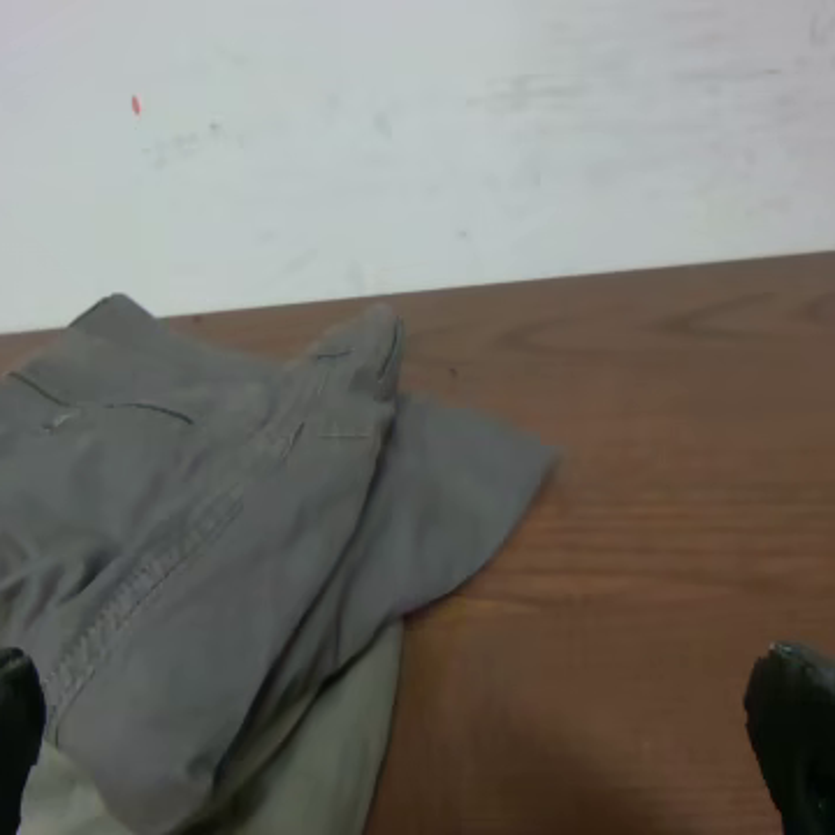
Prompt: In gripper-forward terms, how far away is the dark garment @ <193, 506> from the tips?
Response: 15.5cm

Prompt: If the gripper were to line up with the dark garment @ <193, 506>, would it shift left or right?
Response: left

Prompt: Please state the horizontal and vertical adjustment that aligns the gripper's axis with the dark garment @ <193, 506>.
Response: left 7.2cm and down 7.4cm

